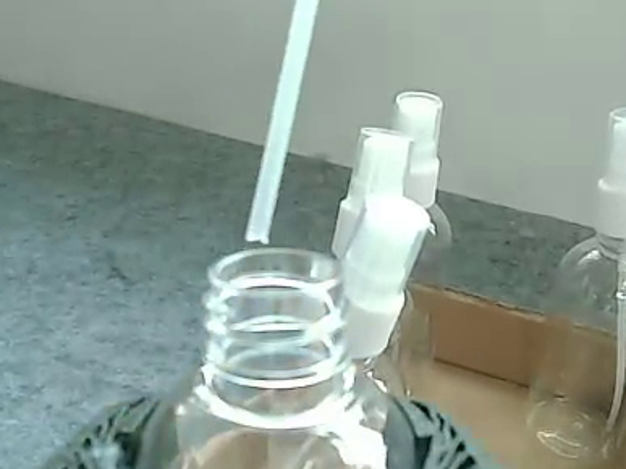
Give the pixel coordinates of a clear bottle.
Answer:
(272, 327)

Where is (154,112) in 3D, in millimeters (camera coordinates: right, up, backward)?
(-131, 101, -607)

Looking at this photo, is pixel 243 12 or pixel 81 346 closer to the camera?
pixel 81 346

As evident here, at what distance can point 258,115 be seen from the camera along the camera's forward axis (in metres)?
0.56

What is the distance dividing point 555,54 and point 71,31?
0.39 m

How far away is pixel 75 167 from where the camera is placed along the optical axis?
0.53 meters

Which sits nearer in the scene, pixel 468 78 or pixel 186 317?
pixel 186 317

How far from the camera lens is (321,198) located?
49.7 cm

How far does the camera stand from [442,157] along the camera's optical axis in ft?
1.65

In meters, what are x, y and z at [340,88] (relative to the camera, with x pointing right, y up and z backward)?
(0.019, 0.102, -0.517)

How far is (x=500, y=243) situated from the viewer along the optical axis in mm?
453

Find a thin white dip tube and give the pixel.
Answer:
[296,62]

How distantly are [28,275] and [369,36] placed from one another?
263mm

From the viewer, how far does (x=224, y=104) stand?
0.57 m

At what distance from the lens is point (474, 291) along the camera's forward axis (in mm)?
409

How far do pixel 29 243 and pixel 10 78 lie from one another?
0.29 m

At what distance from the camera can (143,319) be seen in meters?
0.38

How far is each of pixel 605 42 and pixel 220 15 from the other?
26.4 centimetres
